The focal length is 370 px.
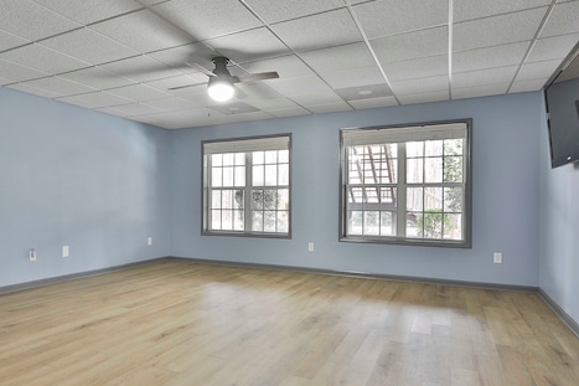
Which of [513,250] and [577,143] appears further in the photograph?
[513,250]

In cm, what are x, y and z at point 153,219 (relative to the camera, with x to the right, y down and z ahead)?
(-247, 47, 645)

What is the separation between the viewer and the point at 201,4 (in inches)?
99.2

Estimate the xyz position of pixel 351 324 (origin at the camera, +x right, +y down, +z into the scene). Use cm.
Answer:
(55, 119, 338)

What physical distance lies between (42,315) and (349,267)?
13.0 ft

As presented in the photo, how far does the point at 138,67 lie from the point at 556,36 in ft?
12.2

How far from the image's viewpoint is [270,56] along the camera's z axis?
3497 mm

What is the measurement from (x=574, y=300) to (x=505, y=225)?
63.4 inches

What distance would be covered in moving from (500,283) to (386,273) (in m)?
1.37

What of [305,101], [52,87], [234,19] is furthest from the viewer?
[305,101]

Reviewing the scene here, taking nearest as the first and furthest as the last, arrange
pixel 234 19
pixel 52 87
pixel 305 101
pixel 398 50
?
pixel 234 19 → pixel 398 50 → pixel 52 87 → pixel 305 101

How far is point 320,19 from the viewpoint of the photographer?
2822mm

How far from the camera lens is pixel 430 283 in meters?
5.17

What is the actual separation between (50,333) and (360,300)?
122 inches

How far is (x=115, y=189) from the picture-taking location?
5.70m

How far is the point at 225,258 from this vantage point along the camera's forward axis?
6404 millimetres

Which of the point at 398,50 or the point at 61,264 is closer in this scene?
the point at 398,50

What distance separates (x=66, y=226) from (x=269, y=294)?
9.84 ft

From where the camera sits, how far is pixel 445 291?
15.8 feet

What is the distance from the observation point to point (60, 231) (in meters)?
4.78

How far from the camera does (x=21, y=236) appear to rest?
4.31 metres

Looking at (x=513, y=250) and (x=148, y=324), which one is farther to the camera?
(x=513, y=250)

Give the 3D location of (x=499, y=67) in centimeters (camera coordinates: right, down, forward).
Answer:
(210, -126, 400)
